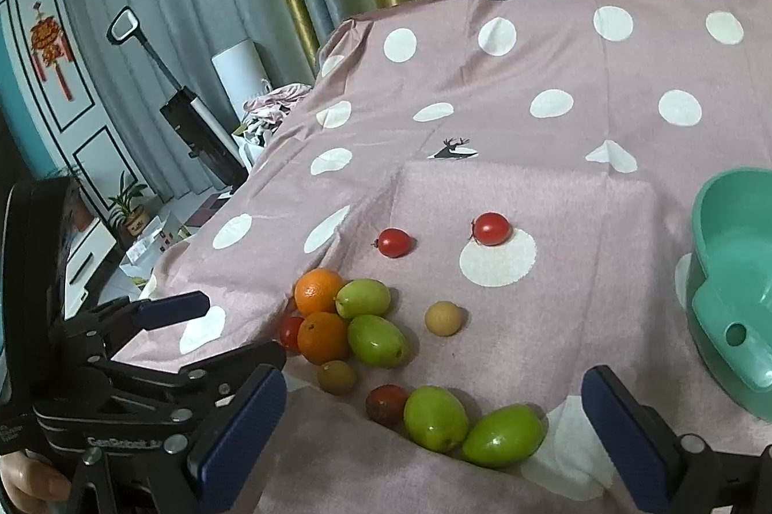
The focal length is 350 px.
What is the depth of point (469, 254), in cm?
31.9
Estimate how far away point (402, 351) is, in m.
0.240
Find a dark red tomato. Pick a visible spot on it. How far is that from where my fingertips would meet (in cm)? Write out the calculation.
Where the fingertips would meet: at (441, 364), depth ≈ 12.9 cm
Dark red tomato: at (492, 228), depth ≈ 30.7 cm
Ahead = object depth − fingertip depth = 30.7 − 12.9 = 17.8 cm
Right of the fingertips ≈ 4.6 cm
Down from the fingertips ≈ -7.1 cm
Straight-line distance = √(ahead² + right² + down²) = √(17.8² + 4.6² + (-7.1)²) = 19.7 cm
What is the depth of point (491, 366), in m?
0.236
